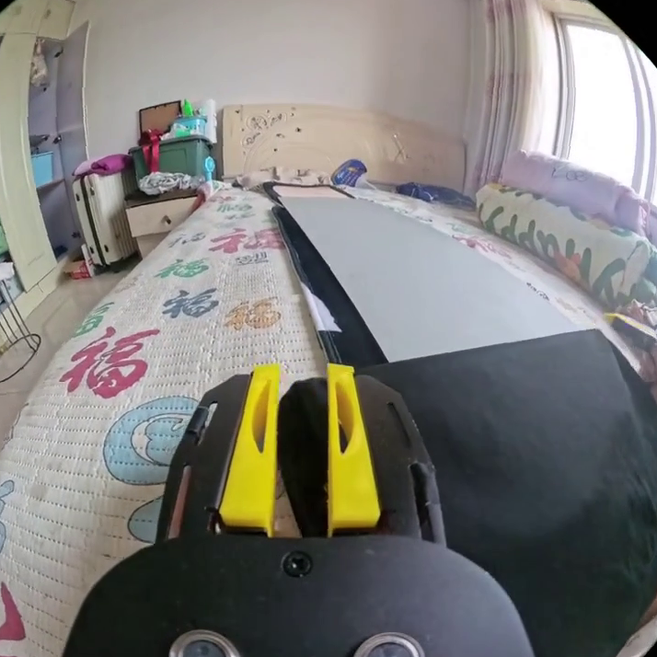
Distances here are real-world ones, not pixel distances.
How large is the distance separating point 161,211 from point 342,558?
2.02m

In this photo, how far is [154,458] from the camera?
0.17 metres

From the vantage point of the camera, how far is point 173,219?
152.6 centimetres

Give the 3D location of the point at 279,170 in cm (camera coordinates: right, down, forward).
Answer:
(-36.0, -126.0, 184.6)

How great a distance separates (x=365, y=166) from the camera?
2221 mm

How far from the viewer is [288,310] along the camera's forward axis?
1.269ft

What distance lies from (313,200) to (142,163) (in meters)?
1.45

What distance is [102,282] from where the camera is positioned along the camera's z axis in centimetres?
162.6

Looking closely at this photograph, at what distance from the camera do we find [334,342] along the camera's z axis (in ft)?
1.07

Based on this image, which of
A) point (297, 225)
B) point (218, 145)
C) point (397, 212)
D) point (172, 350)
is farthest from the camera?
point (218, 145)

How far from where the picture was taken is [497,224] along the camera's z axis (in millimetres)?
1376

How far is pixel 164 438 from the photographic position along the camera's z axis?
0.19 meters

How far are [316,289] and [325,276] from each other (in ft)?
0.20

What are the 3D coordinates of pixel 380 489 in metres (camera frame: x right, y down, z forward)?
(0.015, 0.044, 0.063)

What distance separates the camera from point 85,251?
1537 millimetres

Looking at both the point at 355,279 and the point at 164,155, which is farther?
the point at 164,155

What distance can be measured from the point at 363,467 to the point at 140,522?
192mm

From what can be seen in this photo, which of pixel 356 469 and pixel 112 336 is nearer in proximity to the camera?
pixel 356 469

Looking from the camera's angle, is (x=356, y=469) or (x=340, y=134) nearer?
(x=356, y=469)

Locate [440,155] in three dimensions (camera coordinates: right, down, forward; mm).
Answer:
(1183, -1812, 2273)

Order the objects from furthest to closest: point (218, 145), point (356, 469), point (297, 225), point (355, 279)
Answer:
point (218, 145) → point (297, 225) → point (355, 279) → point (356, 469)

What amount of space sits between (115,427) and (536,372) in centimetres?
47.9

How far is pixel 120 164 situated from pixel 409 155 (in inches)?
100.81
